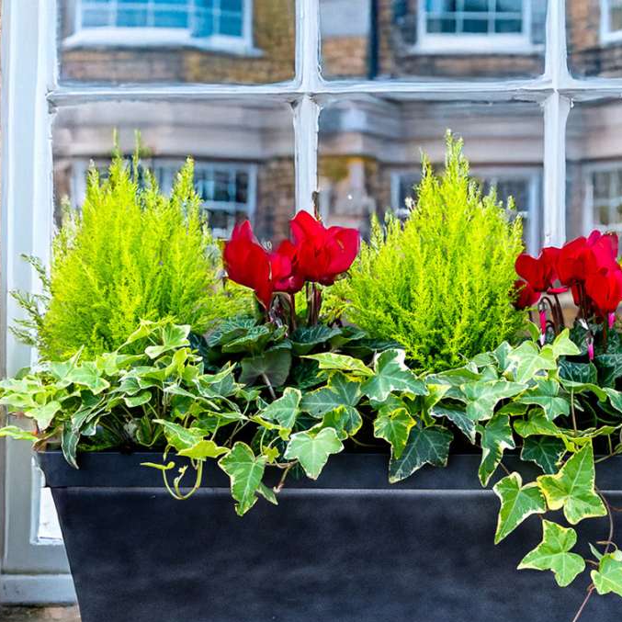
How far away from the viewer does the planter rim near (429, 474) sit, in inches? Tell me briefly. The planter rim near (429, 474) lies at roughly 60 in from the camera.
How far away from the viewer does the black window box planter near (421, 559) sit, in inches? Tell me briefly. The black window box planter near (421, 559) lies at roughly 60 in from the camera.
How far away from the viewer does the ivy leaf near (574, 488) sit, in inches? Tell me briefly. The ivy leaf near (574, 488) lies at roughly 58 in from the camera.
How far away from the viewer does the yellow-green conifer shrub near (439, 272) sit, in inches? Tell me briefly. The yellow-green conifer shrub near (439, 272) lies at roughly 62 in from the camera.
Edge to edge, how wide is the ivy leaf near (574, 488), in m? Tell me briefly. A grasp on the ivy leaf near (574, 488) requires a jaw opening of about 0.07 m.
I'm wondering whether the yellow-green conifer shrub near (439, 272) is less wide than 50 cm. yes
